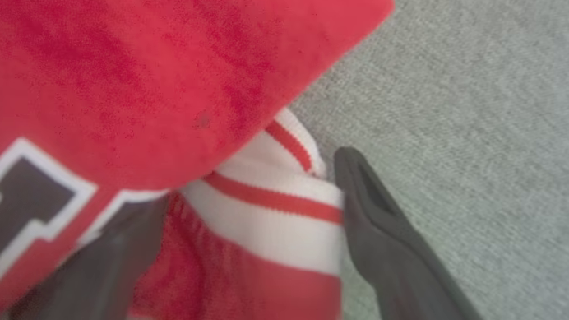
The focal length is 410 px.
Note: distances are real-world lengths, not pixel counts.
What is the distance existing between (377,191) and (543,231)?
0.07 metres

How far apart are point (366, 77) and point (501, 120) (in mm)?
46

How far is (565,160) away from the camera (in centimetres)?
13.8

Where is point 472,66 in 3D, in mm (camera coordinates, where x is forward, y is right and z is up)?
(128, 57, 29)

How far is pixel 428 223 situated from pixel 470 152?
0.03 metres

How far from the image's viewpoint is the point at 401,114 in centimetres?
12.1

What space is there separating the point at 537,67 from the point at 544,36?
1.1 centimetres

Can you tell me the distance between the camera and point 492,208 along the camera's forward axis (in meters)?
0.13

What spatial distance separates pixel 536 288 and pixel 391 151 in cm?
6.2

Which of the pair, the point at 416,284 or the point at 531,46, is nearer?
the point at 416,284

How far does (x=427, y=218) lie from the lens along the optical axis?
122mm

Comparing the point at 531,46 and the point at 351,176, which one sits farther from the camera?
the point at 531,46

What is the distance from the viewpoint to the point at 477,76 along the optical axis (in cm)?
12.9

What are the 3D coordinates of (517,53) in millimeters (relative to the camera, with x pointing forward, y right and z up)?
(134, 74, 34)

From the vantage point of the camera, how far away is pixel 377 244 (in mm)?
85

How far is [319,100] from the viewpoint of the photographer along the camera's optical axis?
113mm

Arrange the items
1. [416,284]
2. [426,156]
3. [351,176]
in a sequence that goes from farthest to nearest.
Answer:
[426,156], [351,176], [416,284]

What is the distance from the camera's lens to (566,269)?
0.14 m

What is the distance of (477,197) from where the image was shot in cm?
12.7

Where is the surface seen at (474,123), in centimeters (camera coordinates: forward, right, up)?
(12.8, 5.7, 1.1)

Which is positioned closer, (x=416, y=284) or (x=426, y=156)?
(x=416, y=284)

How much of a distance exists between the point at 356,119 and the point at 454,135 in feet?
0.10

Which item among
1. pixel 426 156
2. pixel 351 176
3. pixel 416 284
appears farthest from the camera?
pixel 426 156
